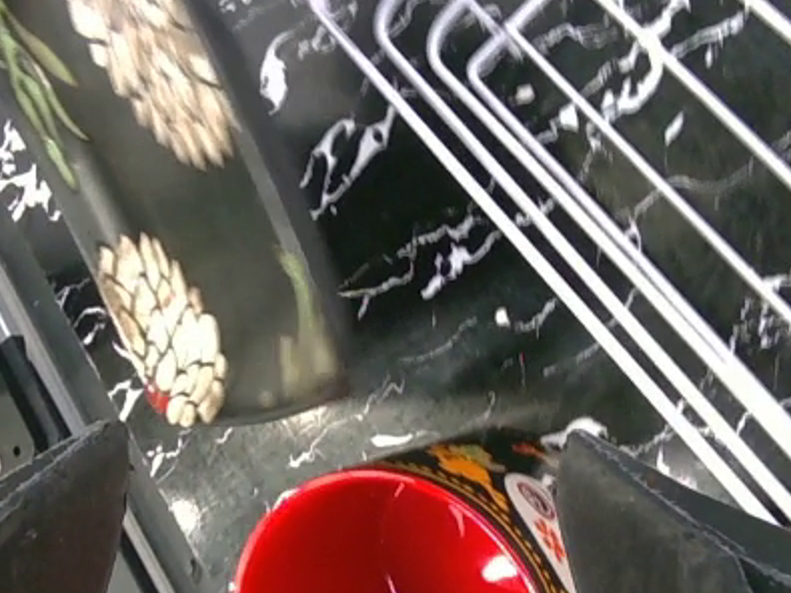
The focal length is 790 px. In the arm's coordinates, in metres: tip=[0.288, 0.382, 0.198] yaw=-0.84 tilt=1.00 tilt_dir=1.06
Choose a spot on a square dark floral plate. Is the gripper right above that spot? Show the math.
Square dark floral plate: at (173, 183)
Going straight down, the gripper lands at: (549, 408)
Error right in the picture: about -0.081 m
Error up in the picture: about 0.071 m
Picture right, in the arm's axes = (cos(yaw), sin(yaw)) = (cos(-0.84), sin(-0.84)) = (0.667, -0.745)
Picture up, in the arm's axes = (-sin(yaw), cos(yaw)) = (0.745, 0.667)
Move = error right * picture right + error up * picture up = -0.081 * (0.667, -0.745) + 0.071 * (0.745, 0.667) = (-0.001, 0.108) m
Target = tip + move = (0.288, 0.382) + (-0.001, 0.108) = (0.287, 0.490) m
Length of the move = sqrt((-0.001)^2 + 0.108^2) = 0.108 m
Lined up (within 0.02 m)? 0.108 >= 0.02, so no
